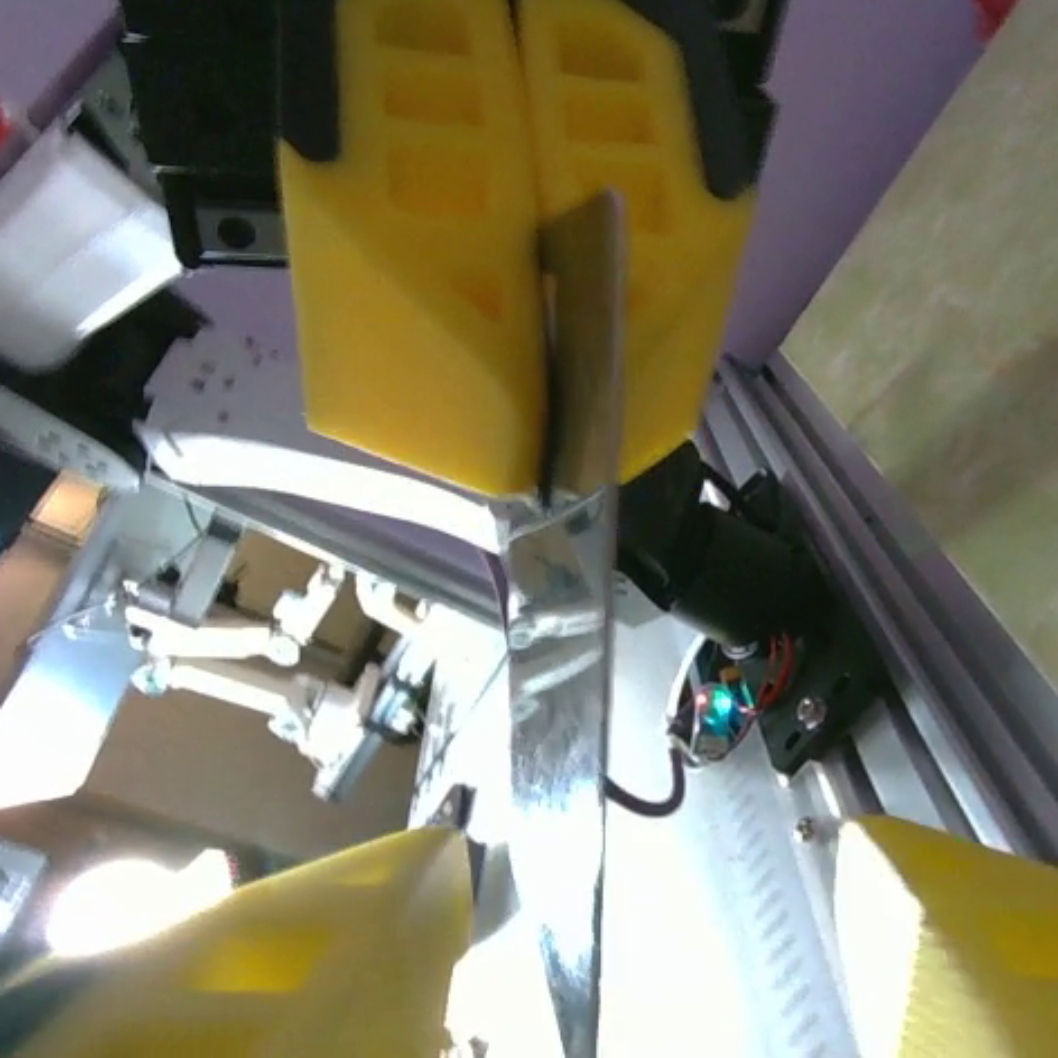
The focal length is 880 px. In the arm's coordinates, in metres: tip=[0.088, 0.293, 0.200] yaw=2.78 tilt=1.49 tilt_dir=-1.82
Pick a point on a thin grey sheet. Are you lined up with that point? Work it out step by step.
Thin grey sheet: pixel (565, 722)
Where the gripper would land if lowered straight down: (654, 863)
Gap right in the image ≈ 0.006 m (measured parallel to the ground, though from here the point appears left of the landing spot)
Gap up in the image ≈ 0.008 m
Image right, in the arm's axes = (cos(yaw), sin(yaw)) = (cos(2.78), sin(2.78)) = (-0.935, 0.354)
Image up, in the arm's axes = (-sin(yaw), cos(yaw)) = (-0.354, -0.935)
Move = gap right × image right + gap up × image up = 0.006 × (-0.935, 0.354) + 0.008 × (-0.354, -0.935) = (-0.008, -0.005) m
Goal = tip + move = (0.088, 0.293) + (-0.008, -0.005) = (0.080, 0.288) m
Distance to move = √((-0.008)² + (-0.005)²) = 0.009 m
Lined up (within 0.02 m)? 0.009 < 0.02, so yes
